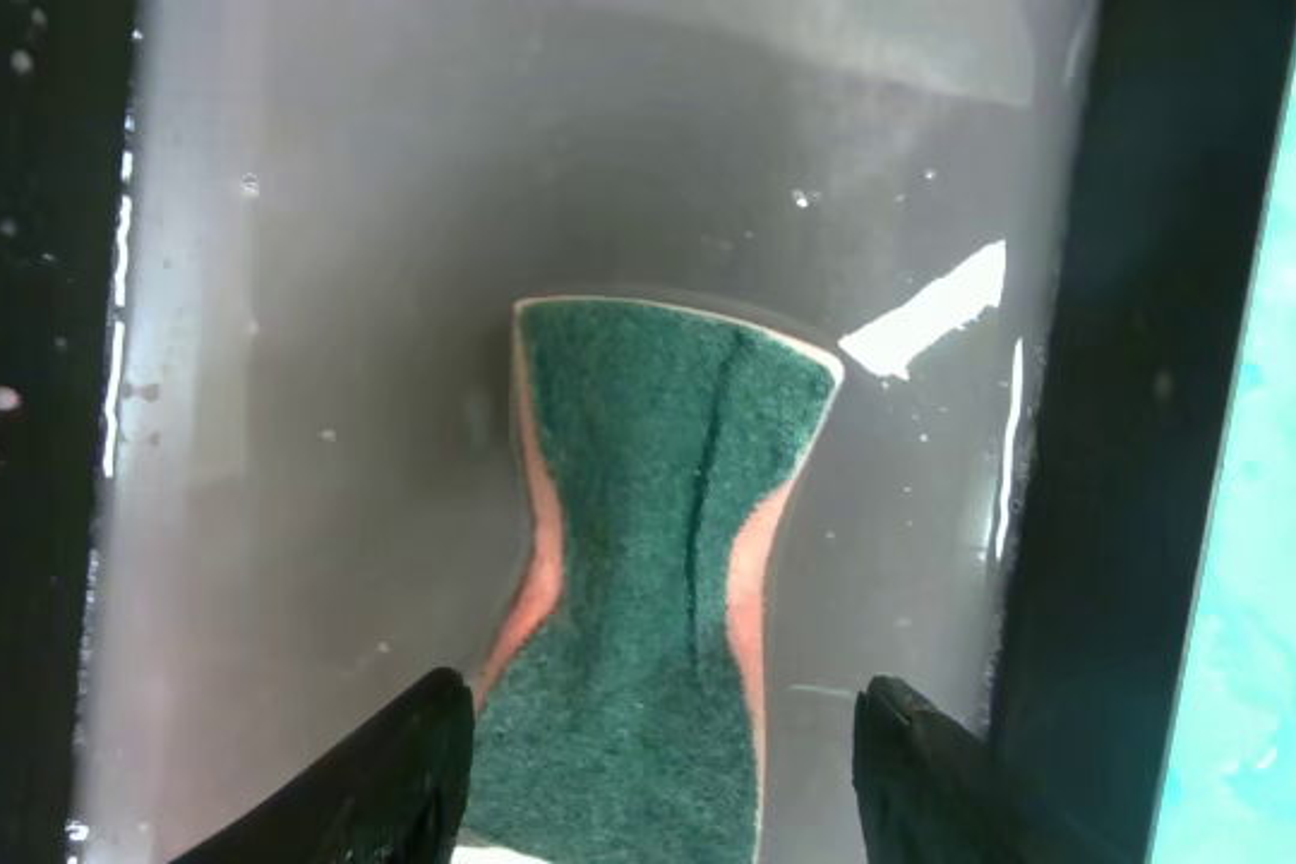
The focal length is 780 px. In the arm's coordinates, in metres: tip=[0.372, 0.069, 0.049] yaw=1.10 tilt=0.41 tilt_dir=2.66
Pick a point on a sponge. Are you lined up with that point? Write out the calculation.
Sponge: pixel (651, 553)
Going straight down, the gripper lands at: (657, 675)
Error right in the image ≈ -0.001 m
Error up in the image ≈ 0.017 m
Image right, in the arm's axes = (cos(yaw), sin(yaw)) = (cos(1.10), sin(1.10)) = (0.454, 0.891)
Image up, in the arm's axes = (-sin(yaw), cos(yaw)) = (-0.891, 0.454)
Move = error right * image right + error up * image up = -0.001 * (0.454, 0.891) + 0.017 * (-0.891, 0.454) = (-0.016, 0.007) m
Target = tip + move = (0.372, 0.069) + (-0.016, 0.007) = (0.356, 0.076) m
Distance to move = sqrt((-0.016)^2 + 0.007^2) = 0.017 m
Lined up (within 0.02 m)? 0.017 < 0.02, so yes
